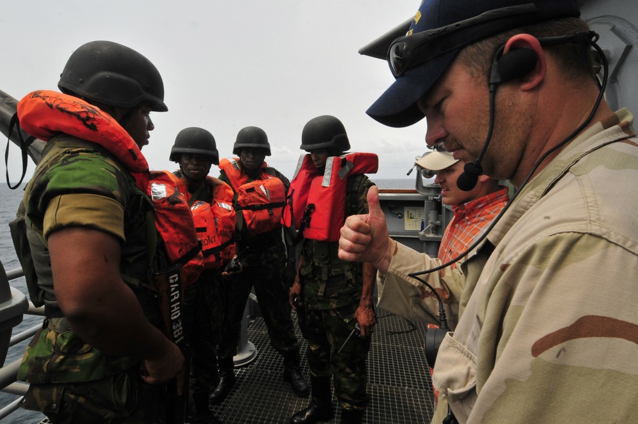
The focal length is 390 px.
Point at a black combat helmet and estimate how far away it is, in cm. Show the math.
Location: (112, 76)
Edges: (66, 65), (163, 89)
Apparent span = √((163 − 66)² + (89 − 65)²) = 100 px
Actual span ≈ 30.0 cm
Depth = focal length × actual span ÷ apparent span = 390 × 30.0 ÷ 100 = 117.0 cm
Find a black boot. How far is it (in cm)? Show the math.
Location: (224, 380)
Edges: (216, 404), (231, 356)
Apparent span = √((231 − 216)² + (404 − 356)²) = 50 px
Actual span ≈ 25.6 cm
Depth = focal length × actual span ÷ apparent span = 390 × 25.6 ÷ 50 = 199.7 cm
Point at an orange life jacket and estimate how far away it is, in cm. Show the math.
Location: (128, 153)
Edges: (32, 92), (203, 266)
Apparent span = √((203 − 32)² + (266 − 92)²) = 244 px
Actual span ≈ 65.3 cm
Depth = focal length × actual span ÷ apparent span = 390 × 65.3 ÷ 244 = 104.4 cm
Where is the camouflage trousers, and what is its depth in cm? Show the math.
Location: (203, 332)
Edges: (201, 397), (207, 271)
Apparent span = √((207 − 201)² + (397 − 271)²) = 126 px
Actual span ≈ 59.4 cm
Depth = focal length × actual span ÷ apparent span = 390 × 59.4 ÷ 126 = 183.9 cm
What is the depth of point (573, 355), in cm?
50.1
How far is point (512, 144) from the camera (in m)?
0.688
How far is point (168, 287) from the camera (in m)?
1.154
